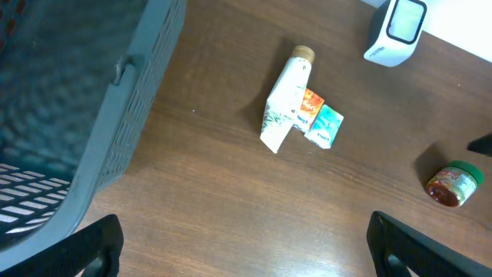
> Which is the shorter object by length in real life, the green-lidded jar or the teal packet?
the teal packet
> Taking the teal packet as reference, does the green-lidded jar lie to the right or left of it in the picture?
right
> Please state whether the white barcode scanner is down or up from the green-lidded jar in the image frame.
up
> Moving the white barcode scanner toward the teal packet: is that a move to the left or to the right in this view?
left
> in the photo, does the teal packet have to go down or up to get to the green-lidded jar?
down
